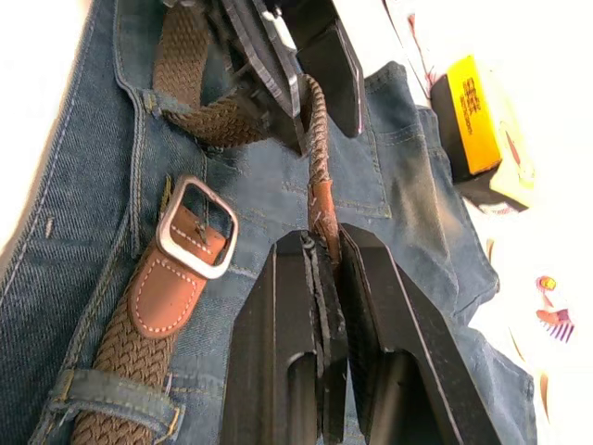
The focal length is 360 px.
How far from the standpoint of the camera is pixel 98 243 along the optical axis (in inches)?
5.36

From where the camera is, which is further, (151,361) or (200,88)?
(200,88)

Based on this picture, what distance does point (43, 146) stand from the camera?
13.7 cm

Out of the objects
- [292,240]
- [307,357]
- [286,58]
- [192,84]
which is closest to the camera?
[307,357]

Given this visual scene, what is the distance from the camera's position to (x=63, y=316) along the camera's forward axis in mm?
121

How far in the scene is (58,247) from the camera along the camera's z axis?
127mm

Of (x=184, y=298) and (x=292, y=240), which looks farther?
(x=184, y=298)

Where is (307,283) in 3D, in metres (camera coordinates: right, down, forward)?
(0.002, 0.012, 0.067)

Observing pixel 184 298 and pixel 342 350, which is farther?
pixel 184 298

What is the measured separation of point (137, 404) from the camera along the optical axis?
11.4cm

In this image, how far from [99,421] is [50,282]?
49mm

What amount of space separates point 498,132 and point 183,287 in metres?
0.455

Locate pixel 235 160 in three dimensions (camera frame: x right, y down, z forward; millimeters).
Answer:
(-33, -32, 199)

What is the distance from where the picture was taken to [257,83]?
4.40 inches

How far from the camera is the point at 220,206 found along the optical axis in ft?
0.567

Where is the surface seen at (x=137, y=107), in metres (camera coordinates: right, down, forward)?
(-0.071, -0.050, 0.162)

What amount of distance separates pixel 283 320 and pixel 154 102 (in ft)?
0.463

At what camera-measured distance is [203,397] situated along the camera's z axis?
142 millimetres

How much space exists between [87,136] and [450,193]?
0.414m

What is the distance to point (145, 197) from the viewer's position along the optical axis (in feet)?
0.499

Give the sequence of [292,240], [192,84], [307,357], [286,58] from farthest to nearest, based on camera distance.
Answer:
[192,84] > [286,58] > [292,240] > [307,357]

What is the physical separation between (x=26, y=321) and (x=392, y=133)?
31.7 centimetres

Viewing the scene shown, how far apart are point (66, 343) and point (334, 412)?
10.1 centimetres
